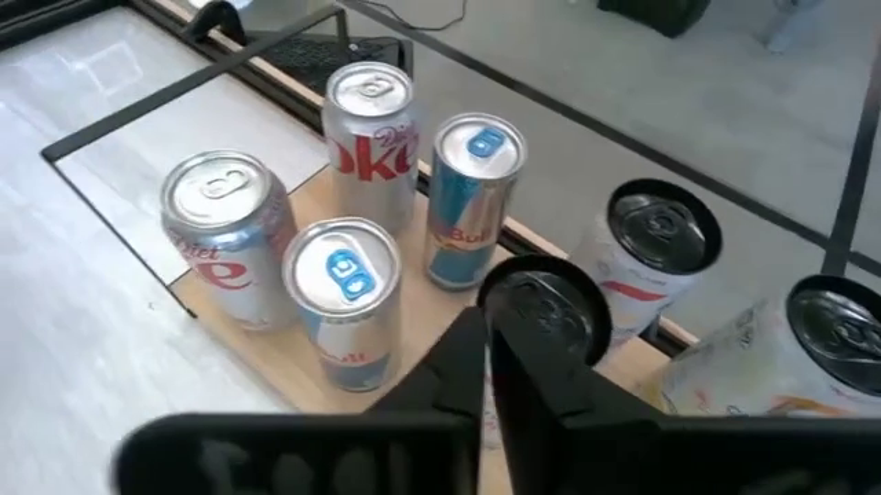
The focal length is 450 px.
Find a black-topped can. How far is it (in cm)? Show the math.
Position in the image: (650, 246)
Edge pixels: (601, 211), (676, 296)
Size in the image = sqrt((676 - 601)**2 + (296 - 211)**2) = 113 px
True size ~ 5.1 cm
Distance from the camera = focal length * true size / size in the image = 450 * 5.1 / 113 = 20.3 cm
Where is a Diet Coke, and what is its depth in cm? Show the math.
Position in the image: (372, 128)
Edge pixels: (330, 155), (417, 142)
Size in the image = sqrt((417 - 330)**2 + (155 - 142)**2) = 88 px
True size ~ 6.0 cm
Distance from the camera = focal length * true size / size in the image = 450 * 6.0 / 88 = 30.7 cm
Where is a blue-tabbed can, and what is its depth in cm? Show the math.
Position in the image: (478, 160)
Edge pixels: (430, 198), (507, 205)
Size in the image = sqrt((507 - 430)**2 + (205 - 198)**2) = 77 px
True size ~ 4.6 cm
Distance from the camera = focal length * true size / size in the image = 450 * 4.6 / 77 = 26.9 cm
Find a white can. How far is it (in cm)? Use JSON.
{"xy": [788, 363], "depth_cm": 18.5}
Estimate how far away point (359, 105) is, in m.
0.279
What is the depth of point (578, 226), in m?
1.450
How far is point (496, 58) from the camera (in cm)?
192.9
